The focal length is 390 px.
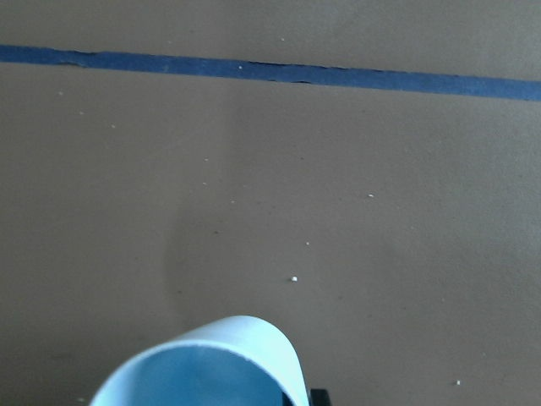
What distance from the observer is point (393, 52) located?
20.6cm

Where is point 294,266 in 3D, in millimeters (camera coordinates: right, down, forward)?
(12, 35, 212)

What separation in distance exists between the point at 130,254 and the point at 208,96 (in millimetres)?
98

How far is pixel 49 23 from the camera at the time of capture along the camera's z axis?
0.221 meters

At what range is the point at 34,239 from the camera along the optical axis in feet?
0.733

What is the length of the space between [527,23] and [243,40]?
5.82 inches

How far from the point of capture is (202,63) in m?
0.214

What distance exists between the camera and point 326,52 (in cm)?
20.9

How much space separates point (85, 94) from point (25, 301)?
0.406 feet

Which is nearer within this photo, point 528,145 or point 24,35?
point 528,145

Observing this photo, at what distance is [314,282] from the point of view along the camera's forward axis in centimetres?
21.1

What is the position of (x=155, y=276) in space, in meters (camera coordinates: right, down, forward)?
(-0.065, 0.042, 0.218)

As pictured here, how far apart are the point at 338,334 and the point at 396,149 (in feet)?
0.340

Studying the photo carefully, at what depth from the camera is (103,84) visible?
0.719 ft

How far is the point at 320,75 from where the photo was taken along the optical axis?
20.9cm

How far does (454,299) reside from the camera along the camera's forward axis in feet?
0.674

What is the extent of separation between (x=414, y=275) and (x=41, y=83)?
0.233m

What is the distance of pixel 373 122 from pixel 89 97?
158 mm

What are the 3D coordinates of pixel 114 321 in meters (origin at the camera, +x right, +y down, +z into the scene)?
(-0.088, 0.068, 0.220)
